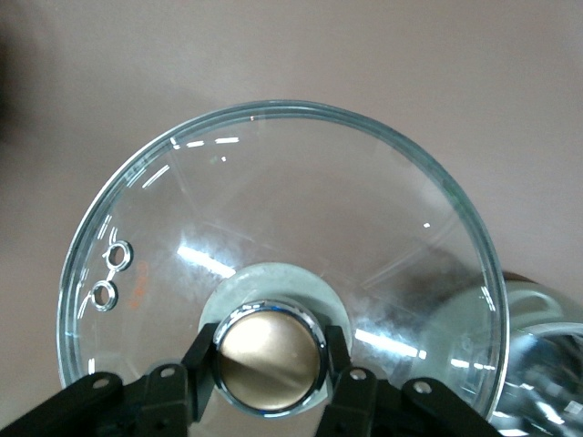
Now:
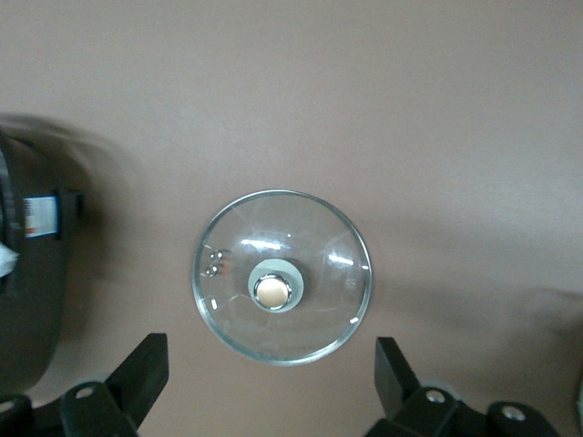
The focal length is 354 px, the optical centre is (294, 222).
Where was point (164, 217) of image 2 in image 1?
[69, 85]
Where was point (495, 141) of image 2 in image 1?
[401, 86]
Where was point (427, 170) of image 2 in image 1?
[333, 99]
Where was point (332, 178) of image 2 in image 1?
[242, 85]
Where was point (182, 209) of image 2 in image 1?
[89, 82]
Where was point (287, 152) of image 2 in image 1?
[203, 48]
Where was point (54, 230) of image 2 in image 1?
out of view
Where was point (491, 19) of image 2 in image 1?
out of view
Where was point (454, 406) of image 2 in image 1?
on the gripper
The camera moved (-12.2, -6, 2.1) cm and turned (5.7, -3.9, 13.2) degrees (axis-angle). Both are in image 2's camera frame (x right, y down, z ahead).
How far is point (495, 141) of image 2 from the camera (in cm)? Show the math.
In image 1: (401, 86)
Lens distortion: small
Without the rotation = (401, 86) rotated by (-5.7, 3.9, -13.2) degrees = (394, 100)
Shift in x = 394 - 495 = -101 px
Pixels from centre = 394 - 294 = 100 px
Depth = (focal length * move right - pixels from centre * move ahead) / shift = (354 * (-12.2) - 100 * 2.1) / (-101) = (-4318.8 - 210) / (-101) = -4528.8 / (-101) = 44.8 cm
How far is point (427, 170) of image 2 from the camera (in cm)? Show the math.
In image 1: (333, 99)
Lens distortion: small
Without the rotation = (333, 99) rotated by (-5.7, 3.9, -13.2) degrees = (331, 128)
Shift in x = 331 - 427 = -96 px
Pixels from centre = 331 - 294 = 37 px
Depth = (focal length * move right - pixels from centre * move ahead) / shift = (354 * (-12.2) - 37 * 2.1) / (-96) = (-4318.8 - 77.7) / (-96) = -4396.5 / (-96) = 45.8 cm
